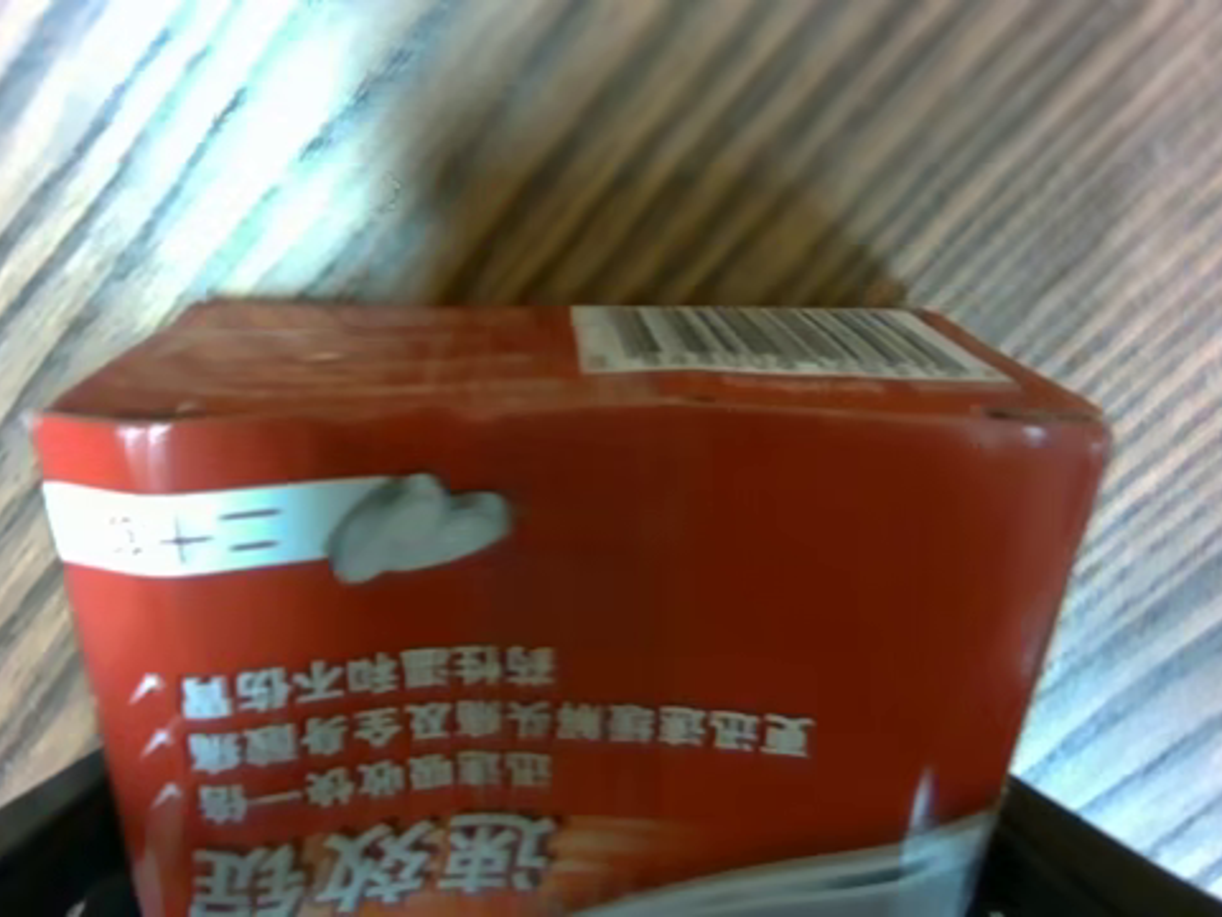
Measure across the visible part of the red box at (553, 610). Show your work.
Actual size ~ 6.7 cm
Edges: (75, 610), (1057, 610)
Apparent size = 1057 - 75 = 982 px
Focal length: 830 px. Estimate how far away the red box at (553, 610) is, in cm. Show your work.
Depth = focal length * actual size / apparent size = 830 * 6.7 / 982 = 5.7 cm
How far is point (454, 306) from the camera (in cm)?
8.0
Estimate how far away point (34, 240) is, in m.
0.078
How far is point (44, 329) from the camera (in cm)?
8.1
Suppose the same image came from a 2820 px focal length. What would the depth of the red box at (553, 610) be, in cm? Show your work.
Depth = focal length * actual size / apparent size = 2820 * 6.7 / 982 = 19.2 cm
